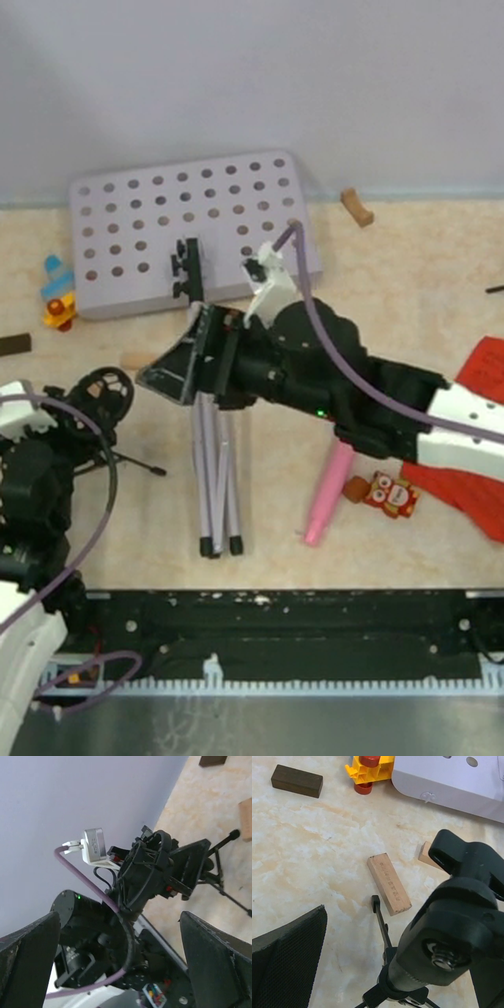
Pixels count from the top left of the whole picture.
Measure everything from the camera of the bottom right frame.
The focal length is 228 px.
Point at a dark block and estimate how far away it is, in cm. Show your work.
Location: (296, 780)
Endpoints: (272, 775), (321, 788)
Span in pixels = sqrt((321 - 272)**2 + (788 - 775)**2) = 51 px
True span ~ 6.2 cm
Distance = focal length * true span / span in pixels = 228 * 6.2 / 51 = 27.7 cm
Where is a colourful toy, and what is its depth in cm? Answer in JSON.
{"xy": [369, 768], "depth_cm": 30.4}
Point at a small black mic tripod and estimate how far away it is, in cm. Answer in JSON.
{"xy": [461, 929], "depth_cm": 7.4}
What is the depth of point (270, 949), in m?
0.081
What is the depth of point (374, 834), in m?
0.308
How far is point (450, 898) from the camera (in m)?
0.085
